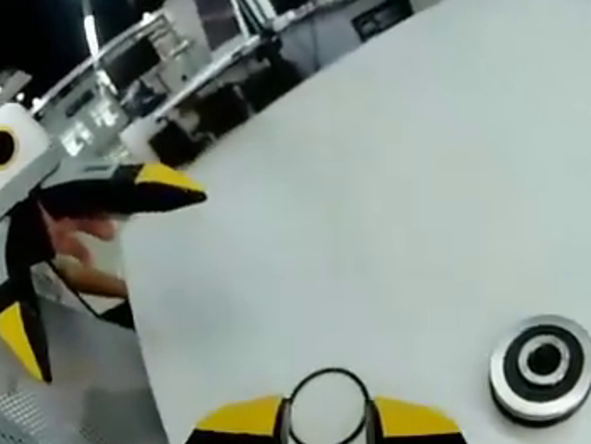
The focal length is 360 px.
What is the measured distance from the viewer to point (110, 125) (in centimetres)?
463.3

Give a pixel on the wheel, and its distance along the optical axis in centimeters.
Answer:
(542, 372), 9.5 centimeters

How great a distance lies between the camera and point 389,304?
179 mm

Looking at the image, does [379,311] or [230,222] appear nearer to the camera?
[379,311]

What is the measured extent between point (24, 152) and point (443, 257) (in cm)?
27.5

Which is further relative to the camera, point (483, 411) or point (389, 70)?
point (389, 70)

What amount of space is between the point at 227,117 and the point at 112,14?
259.4 cm

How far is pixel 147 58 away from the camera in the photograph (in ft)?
10.382

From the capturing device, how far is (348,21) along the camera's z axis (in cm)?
184.1

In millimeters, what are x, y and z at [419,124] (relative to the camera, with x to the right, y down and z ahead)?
(113, -91, 305)

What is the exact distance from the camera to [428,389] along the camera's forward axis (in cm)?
13.3

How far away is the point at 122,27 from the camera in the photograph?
4269 mm

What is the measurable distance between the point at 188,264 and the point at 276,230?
98mm

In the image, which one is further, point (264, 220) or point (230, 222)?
point (230, 222)

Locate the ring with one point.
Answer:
(326,409)

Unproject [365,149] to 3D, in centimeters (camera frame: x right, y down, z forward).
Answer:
(6.4, -6.7, 32.0)

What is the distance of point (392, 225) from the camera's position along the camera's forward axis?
0.733 ft

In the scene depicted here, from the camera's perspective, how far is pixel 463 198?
0.680 ft

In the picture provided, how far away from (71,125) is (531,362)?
223.56 inches
